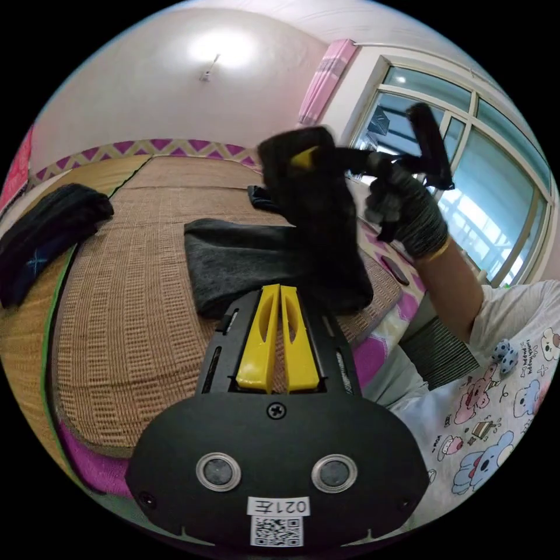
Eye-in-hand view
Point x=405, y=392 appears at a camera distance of 39.5 cm.
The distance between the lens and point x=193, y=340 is 21.9 cm.
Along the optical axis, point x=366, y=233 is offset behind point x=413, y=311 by 54.2 cm.
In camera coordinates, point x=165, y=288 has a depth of 25.8 cm.
